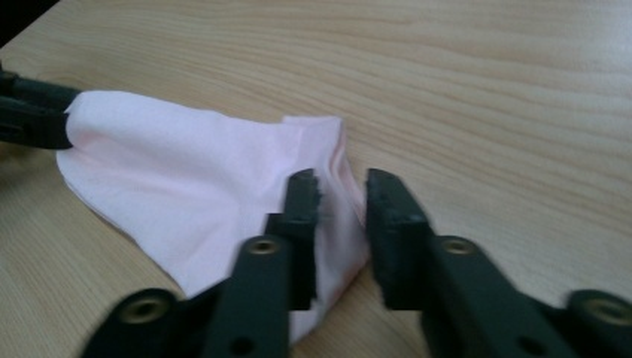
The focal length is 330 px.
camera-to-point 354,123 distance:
15.6 cm
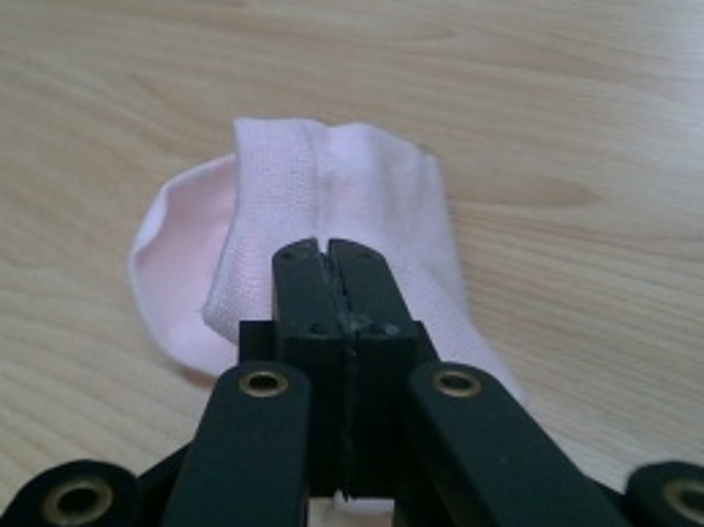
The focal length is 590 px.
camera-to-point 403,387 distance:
7.7 cm
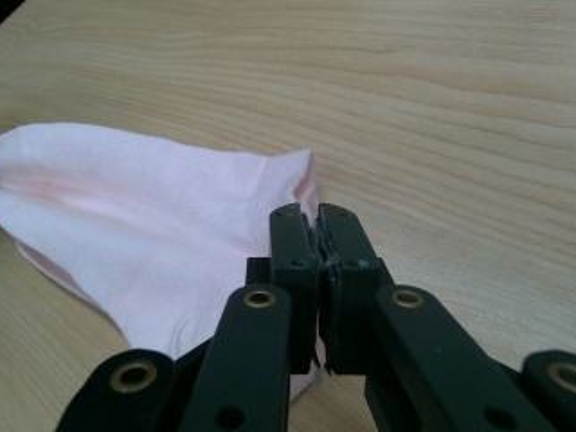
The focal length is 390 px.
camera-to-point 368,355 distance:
7.7 cm
